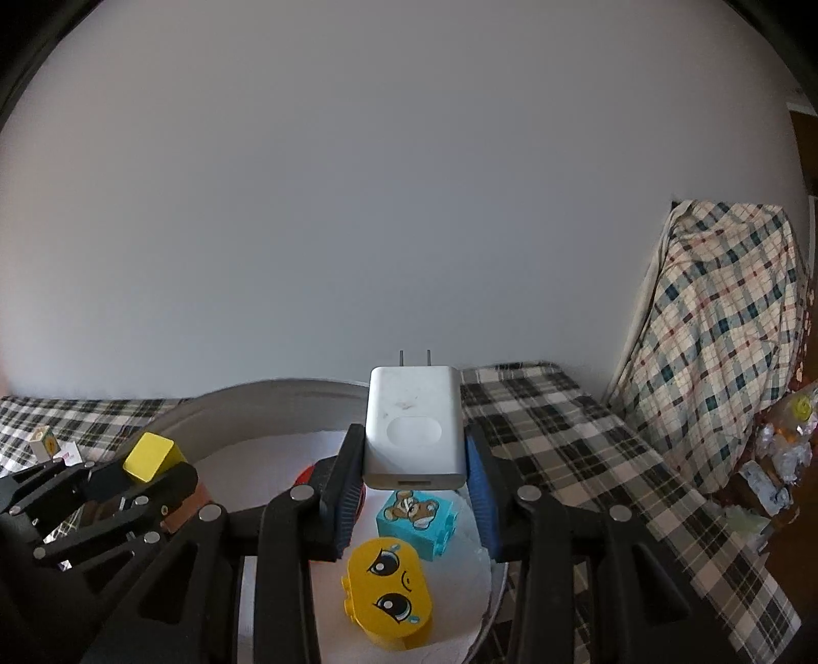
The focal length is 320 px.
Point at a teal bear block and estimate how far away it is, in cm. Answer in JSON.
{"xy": [422, 519], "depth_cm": 16.4}
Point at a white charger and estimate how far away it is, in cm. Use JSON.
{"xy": [415, 448], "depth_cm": 10.7}
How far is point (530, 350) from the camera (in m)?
0.418
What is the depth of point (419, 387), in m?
0.121
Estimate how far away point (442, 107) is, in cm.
26.4
